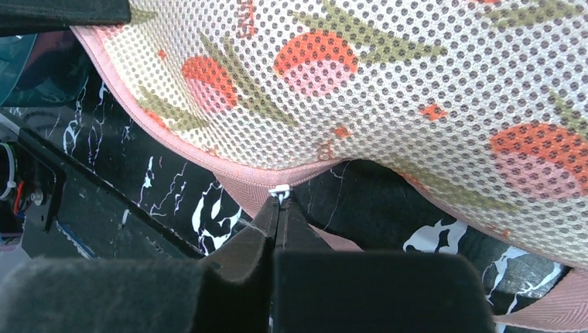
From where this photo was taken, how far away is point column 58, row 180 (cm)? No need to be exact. 35 cm
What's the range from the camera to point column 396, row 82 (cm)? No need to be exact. 11 cm
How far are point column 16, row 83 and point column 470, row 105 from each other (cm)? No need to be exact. 31 cm
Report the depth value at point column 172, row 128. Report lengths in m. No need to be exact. 0.15 m
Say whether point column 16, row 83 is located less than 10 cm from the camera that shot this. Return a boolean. False
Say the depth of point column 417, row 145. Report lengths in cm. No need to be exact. 12 cm
